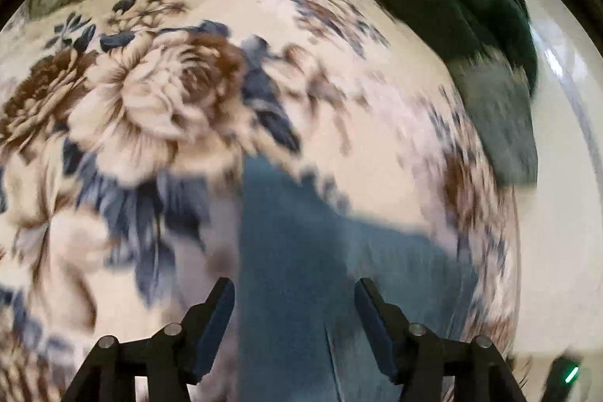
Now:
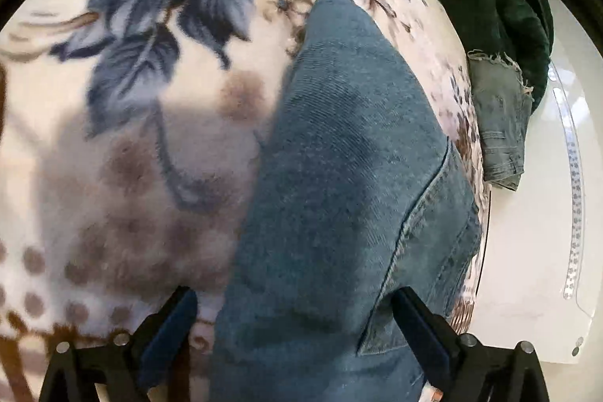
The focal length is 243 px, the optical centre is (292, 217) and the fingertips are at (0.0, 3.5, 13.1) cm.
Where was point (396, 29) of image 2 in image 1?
[346, 114]
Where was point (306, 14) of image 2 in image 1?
[244, 176]
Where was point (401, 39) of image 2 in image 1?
[353, 122]
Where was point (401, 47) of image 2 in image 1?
[354, 133]
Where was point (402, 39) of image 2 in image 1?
[355, 120]
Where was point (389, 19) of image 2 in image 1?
[335, 109]
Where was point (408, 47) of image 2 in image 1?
[364, 125]
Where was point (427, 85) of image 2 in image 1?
[393, 154]
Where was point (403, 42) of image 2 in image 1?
[356, 124]
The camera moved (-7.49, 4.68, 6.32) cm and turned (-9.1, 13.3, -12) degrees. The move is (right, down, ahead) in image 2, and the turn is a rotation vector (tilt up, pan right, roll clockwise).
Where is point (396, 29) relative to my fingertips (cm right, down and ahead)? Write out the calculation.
Same point in image 1: (346, 114)
Lens distortion: too large to triangulate
Depth ≈ 17.7 cm
Right of the camera ≈ 10.8 cm
Down from the camera ≈ -19.4 cm
From the fingertips = (right, down, depth) - fingertips = (10.8, -19.4, 17.7) - (0.0, 3.5, 13.1) = (10.8, -22.9, 4.6) cm
Between the fingers? no
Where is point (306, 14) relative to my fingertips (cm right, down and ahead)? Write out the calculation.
Same point in image 1: (244, 176)
Lens distortion: noticeable, but triangulation still works here
Corrected for the turn = (244, 176) rotated by (9.1, -13.3, 12) degrees = (193, 113)
Shift in x = 193 - 306 = -113 px
Pixels from centre = 193 - 292 = -99 px
Depth = (focal length · move right - pixels from centre · move ahead) / shift = (243 · (-7.49) - (-99) · 6.32) / (-113) = (-1820.07 - (-625.68)) / (-113) = -1194.39 / (-113) = 10.6 cm
Right of the camera ≈ 0.8 cm
Down from the camera ≈ -12.0 cm
From the fingertips = (right, down, depth) - fingertips = (0.8, -12.0, 10.6) - (0.0, 3.5, 13.1) = (0.8, -15.5, -2.5) cm
Between the fingers? no
